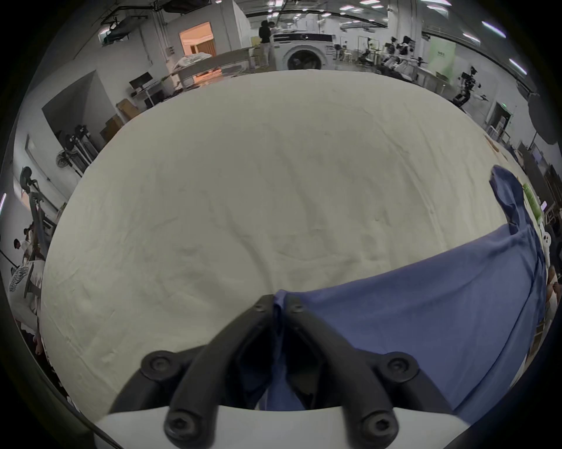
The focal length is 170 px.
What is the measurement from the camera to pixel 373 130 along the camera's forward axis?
0.210 metres

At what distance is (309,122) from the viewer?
0.226 metres

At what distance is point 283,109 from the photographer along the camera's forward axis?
0.856 feet

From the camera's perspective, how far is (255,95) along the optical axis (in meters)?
0.328

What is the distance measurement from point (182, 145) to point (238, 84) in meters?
0.394

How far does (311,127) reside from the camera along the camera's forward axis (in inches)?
8.60

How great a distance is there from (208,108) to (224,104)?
1.85 inches

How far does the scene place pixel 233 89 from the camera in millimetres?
401

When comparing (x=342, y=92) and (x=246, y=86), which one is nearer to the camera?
(x=342, y=92)

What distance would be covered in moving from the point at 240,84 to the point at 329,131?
460 millimetres

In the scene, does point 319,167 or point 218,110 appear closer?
point 319,167

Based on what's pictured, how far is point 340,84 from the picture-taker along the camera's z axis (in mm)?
359

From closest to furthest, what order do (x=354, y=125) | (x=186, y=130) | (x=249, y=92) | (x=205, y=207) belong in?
(x=205, y=207)
(x=354, y=125)
(x=186, y=130)
(x=249, y=92)

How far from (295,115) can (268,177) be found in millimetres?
152

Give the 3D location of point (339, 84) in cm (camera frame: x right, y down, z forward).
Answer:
(16.9, -41.1, 35.2)

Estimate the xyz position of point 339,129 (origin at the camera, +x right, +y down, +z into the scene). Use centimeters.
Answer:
(8.7, -14.2, 21.1)

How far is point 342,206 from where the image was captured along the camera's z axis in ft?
0.551

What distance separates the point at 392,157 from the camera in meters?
0.185

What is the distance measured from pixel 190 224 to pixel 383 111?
0.406 m

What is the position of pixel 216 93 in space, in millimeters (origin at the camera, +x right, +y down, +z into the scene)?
(-211, -426, 401)

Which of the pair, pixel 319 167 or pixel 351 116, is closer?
pixel 319 167

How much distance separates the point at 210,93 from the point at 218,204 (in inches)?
20.27

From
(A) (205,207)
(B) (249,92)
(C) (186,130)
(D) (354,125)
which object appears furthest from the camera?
(B) (249,92)
